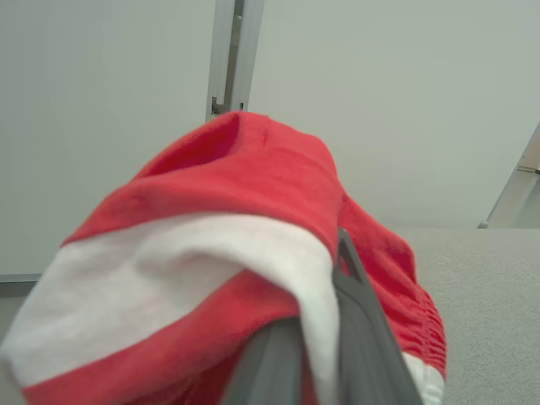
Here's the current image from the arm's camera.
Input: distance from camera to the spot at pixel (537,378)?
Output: 12in
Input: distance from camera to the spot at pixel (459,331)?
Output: 14in
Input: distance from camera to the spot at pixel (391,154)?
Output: 33in
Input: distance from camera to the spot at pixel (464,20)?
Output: 28in
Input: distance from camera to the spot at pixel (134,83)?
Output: 25in
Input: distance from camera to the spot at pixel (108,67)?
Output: 24in
